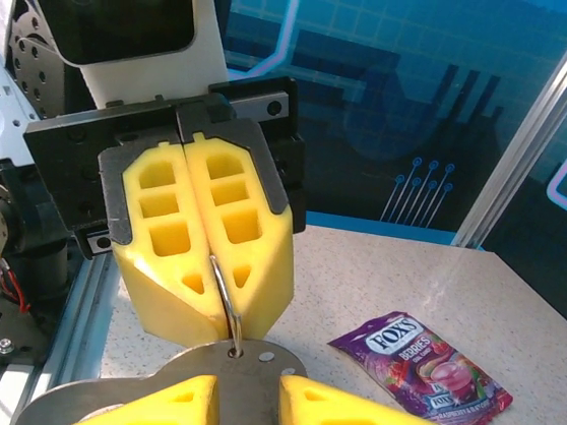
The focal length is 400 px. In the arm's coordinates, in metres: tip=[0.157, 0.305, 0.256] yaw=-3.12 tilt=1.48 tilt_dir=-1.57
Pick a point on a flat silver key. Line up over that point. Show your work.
Flat silver key: at (257, 407)
Spot straight below the gripper: (244, 407)
Gap right in the image ≈ 0.004 m
Gap up in the image ≈ 0.002 m
Image right, in the arm's axes = (cos(yaw), sin(yaw)) = (cos(-3.12), sin(-3.12)) = (-1.000, -0.022)
Image up, in the arm's axes = (-sin(yaw), cos(yaw)) = (0.022, -1.000)
Move = gap right · image right + gap up · image up = 0.004 · (-1.000, -0.022) + 0.002 · (0.022, -1.000) = (-0.004, -0.002) m
Target = tip + move = (0.157, 0.305) + (-0.004, -0.002) = (0.153, 0.303) m
Distance to move = √((-0.004)² + (-0.002)²) = 0.004 m
Lined up to begin with (within 0.02 m)? 0.004 < 0.02, so yes
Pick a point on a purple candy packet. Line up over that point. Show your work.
Purple candy packet: at (421, 361)
Spot straight below the gripper: (244, 407)
Gap right in the image ≈ 0.254 m
Gap up in the image ≈ 0.251 m
Image right, in the arm's axes = (cos(yaw), sin(yaw)) = (cos(-3.12), sin(-3.12)) = (-1.000, -0.022)
Image up, in the arm's axes = (-sin(yaw), cos(yaw)) = (0.022, -1.000)
Move = gap right · image right + gap up · image up = 0.254 · (-1.000, -0.022) + 0.251 · (0.022, -1.000) = (-0.248, -0.257) m
Target = tip + move = (0.157, 0.305) + (-0.248, -0.257) = (-0.091, 0.048) m
Distance to move = √((-0.248)² + (-0.257)²) = 0.357 m
Lined up to begin with (within 0.02 m)? 0.357 ≥ 0.02, so no
